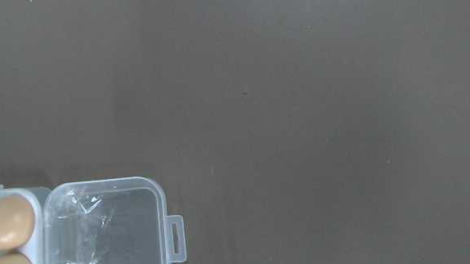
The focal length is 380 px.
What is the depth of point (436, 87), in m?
0.309
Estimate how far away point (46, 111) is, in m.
0.366
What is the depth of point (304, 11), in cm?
33.7
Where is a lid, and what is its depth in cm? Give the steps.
Location: (111, 234)
Edges: (44, 232), (183, 232)
Size in the image = 183 - 44 = 139 px
Real size: about 11.8 cm
Depth = focal length * real size / size in the image = 380 * 11.8 / 139 = 32.3 cm
